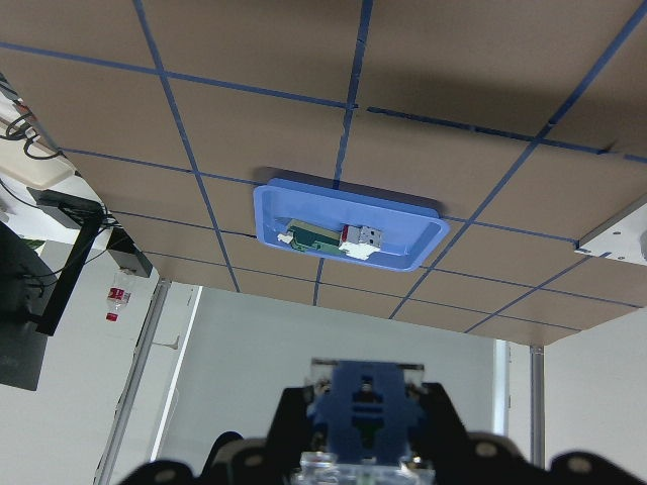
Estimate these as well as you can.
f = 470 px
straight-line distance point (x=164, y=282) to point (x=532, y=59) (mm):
1288
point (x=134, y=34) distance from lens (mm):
534
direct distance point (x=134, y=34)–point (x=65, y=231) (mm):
1127
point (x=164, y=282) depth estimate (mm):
1496
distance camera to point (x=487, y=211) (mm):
769
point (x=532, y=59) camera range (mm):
477
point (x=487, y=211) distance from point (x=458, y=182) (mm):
101
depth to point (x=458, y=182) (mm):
704
